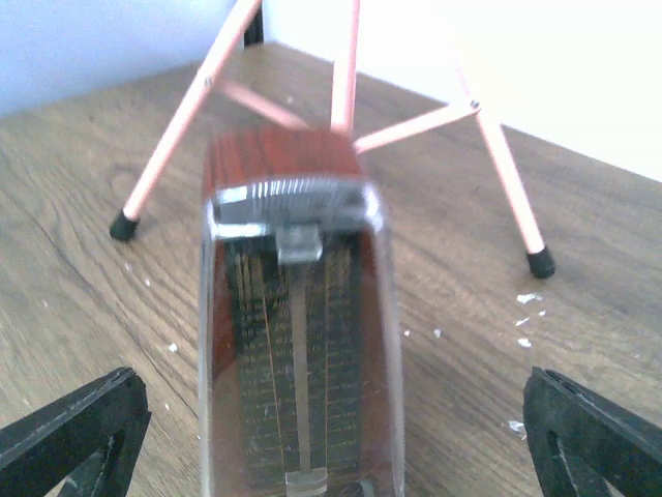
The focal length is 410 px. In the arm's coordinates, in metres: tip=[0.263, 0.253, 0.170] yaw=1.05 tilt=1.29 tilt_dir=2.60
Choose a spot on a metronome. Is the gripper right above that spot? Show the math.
Metronome: pixel (302, 413)
Going straight down, the gripper lands at: (330, 449)
Offset right in the picture ~ -0.009 m
Offset up in the picture ~ 0.005 m
Picture right, in the arm's axes = (cos(yaw), sin(yaw)) = (cos(1.05), sin(1.05)) = (0.498, 0.867)
Picture up, in the arm's axes = (-sin(yaw), cos(yaw)) = (-0.867, 0.498)
Move = offset right * picture right + offset up * picture up = -0.009 * (0.498, 0.867) + 0.005 * (-0.867, 0.498) = (-0.009, -0.005) m
New position = tip + move = (0.263, 0.253) + (-0.009, -0.005) = (0.254, 0.248) m
Distance to move = sqrt((-0.009)**2 + (-0.005)**2) = 0.010 m
Lined up (within 0.02 m)? 0.010 < 0.02, so yes
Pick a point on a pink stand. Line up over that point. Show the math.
Pink stand: pixel (122, 230)
Going straight down, the gripper lands at: (330, 449)
Offset right in the picture ~ -0.175 m
Offset up in the picture ~ 0.216 m
Picture right, in the arm's axes = (cos(yaw), sin(yaw)) = (cos(1.05), sin(1.05)) = (0.498, 0.867)
Picture up, in the arm's axes = (-sin(yaw), cos(yaw)) = (-0.867, 0.498)
Move = offset right * picture right + offset up * picture up = -0.175 * (0.498, 0.867) + 0.216 * (-0.867, 0.498) = (-0.274, -0.044) m
New position = tip + move = (0.263, 0.253) + (-0.274, -0.044) = (-0.011, 0.209) m
Distance to move = sqrt((-0.274)**2 + (-0.044)**2) = 0.278 m
Lined up before the move (within 0.02 m)? 0.278 >= 0.02, so no
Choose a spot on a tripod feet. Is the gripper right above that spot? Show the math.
Tripod feet: pixel (541, 263)
Going straight down, the gripper lands at: (330, 449)
Offset right in the picture ~ 0.176 m
Offset up in the picture ~ 0.192 m
Picture right, in the arm's axes = (cos(yaw), sin(yaw)) = (cos(1.05), sin(1.05)) = (0.498, 0.867)
Picture up, in the arm's axes = (-sin(yaw), cos(yaw)) = (-0.867, 0.498)
Move = offset right * picture right + offset up * picture up = 0.176 * (0.498, 0.867) + 0.192 * (-0.867, 0.498) = (-0.079, 0.248) m
New position = tip + move = (0.263, 0.253) + (-0.079, 0.248) = (0.184, 0.501) m
Distance to move = sqrt((-0.079)**2 + 0.248**2) = 0.260 m
Lined up (within 0.02 m)? 0.260 >= 0.02, so no
